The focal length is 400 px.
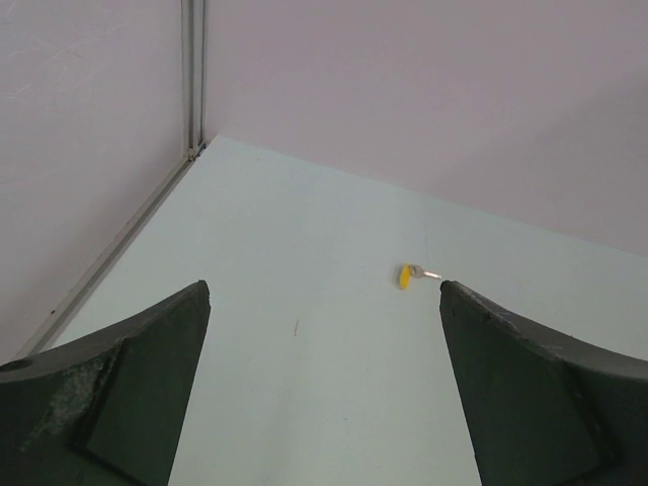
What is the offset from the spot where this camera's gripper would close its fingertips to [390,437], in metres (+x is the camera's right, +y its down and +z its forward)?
(0.070, 0.189, 0.274)

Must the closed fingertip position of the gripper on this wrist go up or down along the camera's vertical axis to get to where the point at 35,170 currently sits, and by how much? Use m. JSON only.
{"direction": "up", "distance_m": 0.096}

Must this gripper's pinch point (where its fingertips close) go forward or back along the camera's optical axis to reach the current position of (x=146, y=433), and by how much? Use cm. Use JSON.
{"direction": "back", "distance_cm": 5.0}

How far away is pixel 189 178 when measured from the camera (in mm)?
661

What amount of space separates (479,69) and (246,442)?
624mm

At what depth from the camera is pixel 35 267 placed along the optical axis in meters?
0.45

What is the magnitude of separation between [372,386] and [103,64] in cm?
49.6

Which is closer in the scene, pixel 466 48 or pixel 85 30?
pixel 85 30

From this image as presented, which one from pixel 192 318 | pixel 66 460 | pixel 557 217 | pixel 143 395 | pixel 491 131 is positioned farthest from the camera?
pixel 557 217

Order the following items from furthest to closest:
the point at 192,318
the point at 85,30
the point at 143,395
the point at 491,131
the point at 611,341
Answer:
the point at 491,131 > the point at 611,341 > the point at 85,30 > the point at 192,318 > the point at 143,395

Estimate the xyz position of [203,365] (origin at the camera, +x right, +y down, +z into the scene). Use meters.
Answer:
(-0.137, 0.131, 0.433)

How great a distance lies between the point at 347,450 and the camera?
1.327 ft

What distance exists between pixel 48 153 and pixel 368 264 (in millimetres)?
428

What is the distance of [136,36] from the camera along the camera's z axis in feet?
1.69

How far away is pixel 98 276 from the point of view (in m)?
0.52

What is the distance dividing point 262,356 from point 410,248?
320mm

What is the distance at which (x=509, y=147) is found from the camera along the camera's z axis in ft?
2.30

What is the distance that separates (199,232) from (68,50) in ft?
0.86

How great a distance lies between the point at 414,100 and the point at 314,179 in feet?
0.73

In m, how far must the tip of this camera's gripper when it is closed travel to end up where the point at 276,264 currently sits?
0.42

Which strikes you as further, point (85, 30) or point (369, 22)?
point (369, 22)

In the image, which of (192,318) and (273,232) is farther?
(273,232)

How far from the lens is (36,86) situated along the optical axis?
38.0cm

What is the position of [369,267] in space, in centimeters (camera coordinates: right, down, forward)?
(6.4, 3.3, 60.6)

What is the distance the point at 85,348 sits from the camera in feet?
0.28

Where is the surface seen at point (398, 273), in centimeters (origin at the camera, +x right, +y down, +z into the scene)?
(10.9, 4.3, 61.1)

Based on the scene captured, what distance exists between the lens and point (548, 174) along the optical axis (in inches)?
28.43
